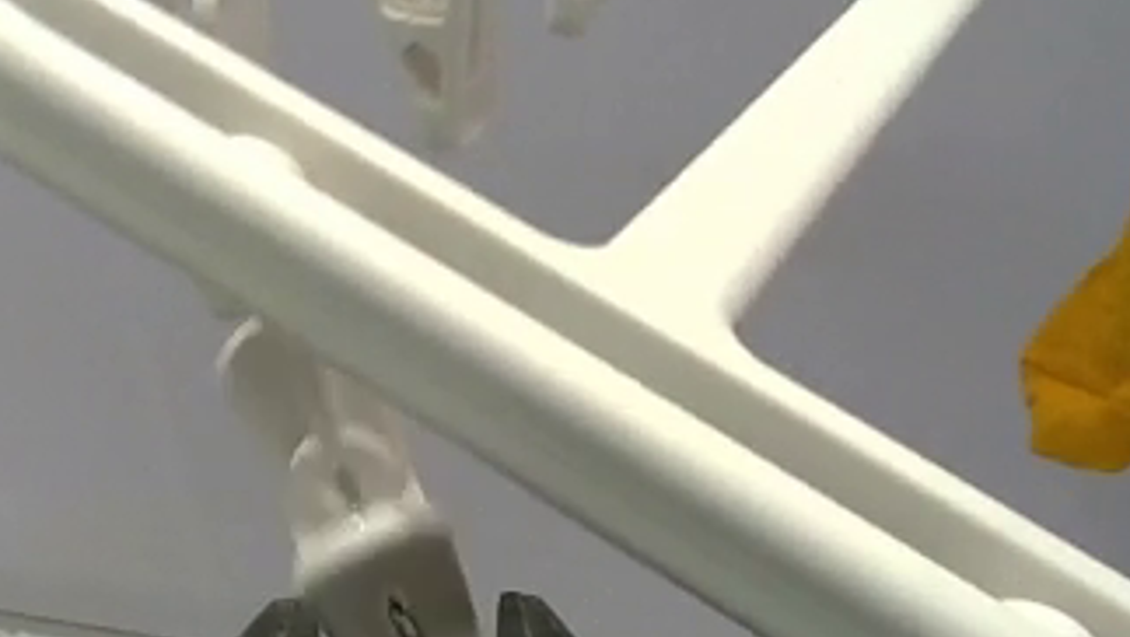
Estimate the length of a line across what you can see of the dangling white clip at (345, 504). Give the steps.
Physical size ≈ 1.3 cm
Edges: (290, 523), (416, 481)
Size in the image = sqrt((416 - 290)^2 + (523 - 481)^2) = 133 px
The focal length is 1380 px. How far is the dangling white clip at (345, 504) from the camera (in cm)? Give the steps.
Depth = focal length * physical size / size in the image = 1380 * 1.3 / 133 = 13.5 cm
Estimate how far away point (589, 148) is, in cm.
59.0
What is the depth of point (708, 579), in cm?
11.0
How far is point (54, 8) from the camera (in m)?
0.125
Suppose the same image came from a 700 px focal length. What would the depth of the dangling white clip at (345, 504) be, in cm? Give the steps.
Depth = focal length * physical size / size in the image = 700 * 1.3 / 133 = 6.8 cm
